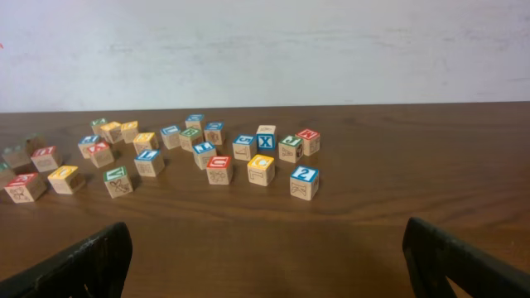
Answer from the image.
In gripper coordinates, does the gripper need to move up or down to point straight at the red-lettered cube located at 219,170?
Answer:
It's down.
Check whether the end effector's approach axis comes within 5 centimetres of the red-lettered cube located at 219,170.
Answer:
No.
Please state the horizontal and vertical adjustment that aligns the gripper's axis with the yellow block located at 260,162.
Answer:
Go 0.4 centimetres left and 10.3 centimetres down.
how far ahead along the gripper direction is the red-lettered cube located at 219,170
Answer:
Around 25.6 centimetres to go.
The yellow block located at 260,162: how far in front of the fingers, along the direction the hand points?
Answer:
Approximately 26.0 centimetres.
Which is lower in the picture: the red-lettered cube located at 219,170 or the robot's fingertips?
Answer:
The robot's fingertips are lower in the picture.
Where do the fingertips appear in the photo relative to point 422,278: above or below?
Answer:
In the photo, the fingertips are above point 422,278.
